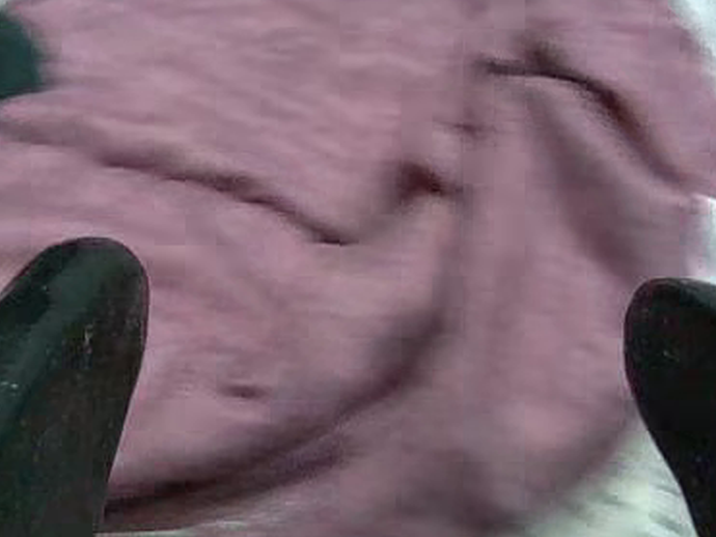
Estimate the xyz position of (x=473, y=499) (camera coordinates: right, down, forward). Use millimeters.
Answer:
(25, 50, 172)

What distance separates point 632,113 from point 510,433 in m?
0.096

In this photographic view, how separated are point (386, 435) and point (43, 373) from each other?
0.113m

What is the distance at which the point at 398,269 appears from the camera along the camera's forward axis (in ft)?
0.639

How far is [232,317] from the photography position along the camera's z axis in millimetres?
216

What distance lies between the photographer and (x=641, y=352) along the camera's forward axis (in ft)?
0.327

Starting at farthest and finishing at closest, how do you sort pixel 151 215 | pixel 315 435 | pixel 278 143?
pixel 278 143 > pixel 151 215 > pixel 315 435

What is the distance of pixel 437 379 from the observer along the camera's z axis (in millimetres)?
175

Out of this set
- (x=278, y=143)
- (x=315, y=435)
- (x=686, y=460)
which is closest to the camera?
(x=686, y=460)

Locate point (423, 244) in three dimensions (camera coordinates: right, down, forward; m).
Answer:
(0.016, -0.006, 0.199)

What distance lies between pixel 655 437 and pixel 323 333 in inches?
3.75

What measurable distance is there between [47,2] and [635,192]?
24.9cm

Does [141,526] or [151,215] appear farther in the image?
[151,215]

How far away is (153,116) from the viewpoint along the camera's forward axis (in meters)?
0.279

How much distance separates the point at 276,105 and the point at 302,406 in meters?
0.177

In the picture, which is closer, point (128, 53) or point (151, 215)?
point (151, 215)

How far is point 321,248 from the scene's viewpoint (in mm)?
264

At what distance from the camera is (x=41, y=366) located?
6.8 centimetres

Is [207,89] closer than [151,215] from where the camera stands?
No

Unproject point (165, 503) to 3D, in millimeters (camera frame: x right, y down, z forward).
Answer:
(-42, 51, 172)

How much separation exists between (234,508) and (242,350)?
3.5 cm

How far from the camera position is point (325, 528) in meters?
0.168

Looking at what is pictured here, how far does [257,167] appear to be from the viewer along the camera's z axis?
0.273m
